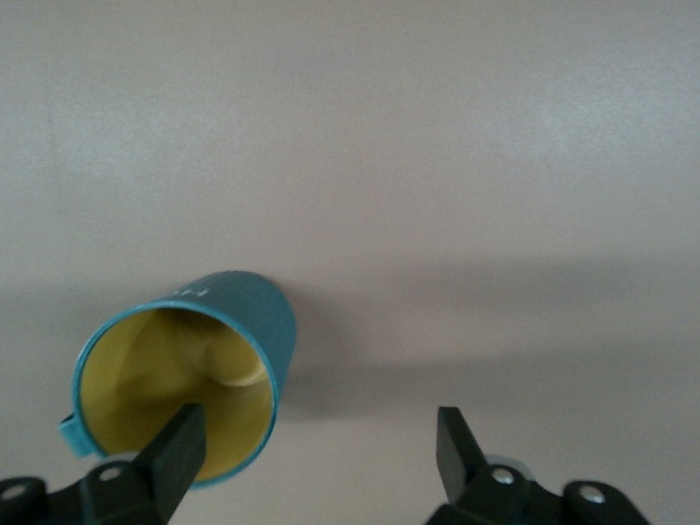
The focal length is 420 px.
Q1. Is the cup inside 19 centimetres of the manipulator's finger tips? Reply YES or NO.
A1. YES.

